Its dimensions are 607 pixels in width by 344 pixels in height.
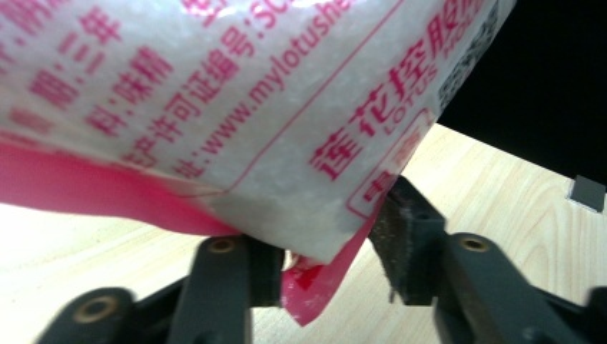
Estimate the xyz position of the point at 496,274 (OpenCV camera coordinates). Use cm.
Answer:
(3.8, 2.0, 6.1)

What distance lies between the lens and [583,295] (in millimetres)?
164

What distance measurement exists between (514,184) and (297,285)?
22.9cm

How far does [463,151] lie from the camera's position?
0.893 ft

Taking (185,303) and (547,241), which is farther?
(547,241)

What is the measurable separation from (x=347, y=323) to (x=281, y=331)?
2.9 cm

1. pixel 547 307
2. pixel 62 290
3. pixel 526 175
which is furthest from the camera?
pixel 526 175

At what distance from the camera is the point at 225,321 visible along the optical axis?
51 millimetres

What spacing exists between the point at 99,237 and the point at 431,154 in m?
0.241

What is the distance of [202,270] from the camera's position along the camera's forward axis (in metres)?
0.063

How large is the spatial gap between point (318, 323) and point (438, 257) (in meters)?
0.080

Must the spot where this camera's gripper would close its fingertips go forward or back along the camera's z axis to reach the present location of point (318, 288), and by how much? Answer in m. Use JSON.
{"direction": "back", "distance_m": 0.024}

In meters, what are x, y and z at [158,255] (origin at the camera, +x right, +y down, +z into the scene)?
(-0.072, 0.041, 0.153)

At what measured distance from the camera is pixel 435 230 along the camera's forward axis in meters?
0.075

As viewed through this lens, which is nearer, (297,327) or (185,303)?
(185,303)

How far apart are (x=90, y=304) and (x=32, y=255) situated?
0.126 meters

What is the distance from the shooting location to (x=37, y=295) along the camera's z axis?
0.426 ft

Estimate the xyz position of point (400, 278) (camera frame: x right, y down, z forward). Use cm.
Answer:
(2.5, 2.7, 7.9)

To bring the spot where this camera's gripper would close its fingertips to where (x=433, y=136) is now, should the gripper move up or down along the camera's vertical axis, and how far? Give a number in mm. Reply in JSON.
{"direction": "up", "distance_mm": 40}

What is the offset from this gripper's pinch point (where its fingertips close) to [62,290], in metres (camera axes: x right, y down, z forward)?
(-0.114, 0.043, 0.019)

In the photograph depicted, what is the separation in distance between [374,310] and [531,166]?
0.215 metres

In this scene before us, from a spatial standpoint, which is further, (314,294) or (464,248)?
(314,294)

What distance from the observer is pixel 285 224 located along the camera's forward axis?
0.070m

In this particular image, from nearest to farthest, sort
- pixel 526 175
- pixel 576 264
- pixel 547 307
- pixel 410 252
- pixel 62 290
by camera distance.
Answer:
pixel 547 307
pixel 410 252
pixel 62 290
pixel 576 264
pixel 526 175

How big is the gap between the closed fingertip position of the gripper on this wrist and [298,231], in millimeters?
43

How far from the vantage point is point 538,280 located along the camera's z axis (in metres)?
0.170

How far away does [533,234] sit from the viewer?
0.650 ft
